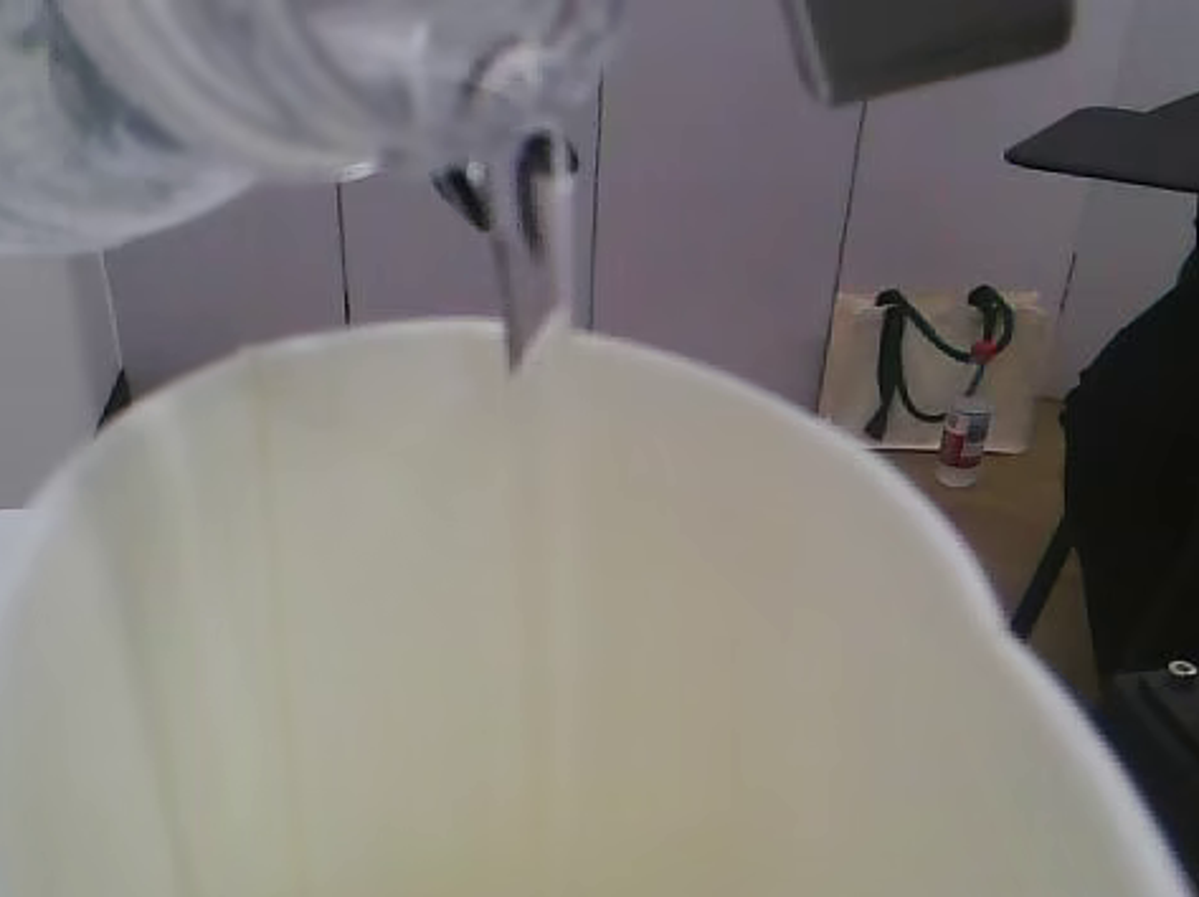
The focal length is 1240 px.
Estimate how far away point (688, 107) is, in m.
1.878
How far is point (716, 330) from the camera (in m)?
2.067
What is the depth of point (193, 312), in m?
2.005
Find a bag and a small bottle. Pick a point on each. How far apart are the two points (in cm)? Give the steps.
Bag: at (865, 406), depth ≈ 205.5 cm
Small bottle: at (967, 424), depth ≈ 195.1 cm
Gap in the image plane ≈ 13.0 cm
Depth gap = 205.5 − 195.1 = 10.4 cm
Distance = √(gap in the image plane² + depth gap²) = √(13.0² + 10.4²) = 16.6 cm
